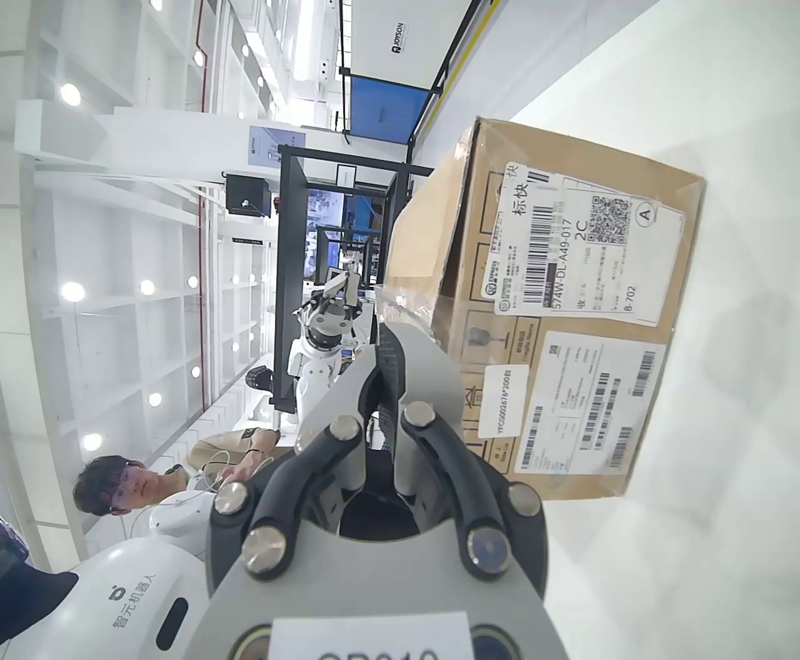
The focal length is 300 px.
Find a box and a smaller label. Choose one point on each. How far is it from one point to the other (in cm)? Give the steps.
Box: at (540, 255), depth ~ 17.2 cm
Smaller label: at (504, 384), depth ~ 18.7 cm
Offset across the image ~ 7.8 cm
Depth offset = 18.7 - 17.2 = 1.5 cm
Distance = sqrt(offset across the image**2 + depth offset**2) = sqrt(7.8**2 + 1.5**2) = 7.9 cm
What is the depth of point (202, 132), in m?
3.121
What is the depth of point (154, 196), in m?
4.176
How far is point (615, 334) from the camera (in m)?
0.188
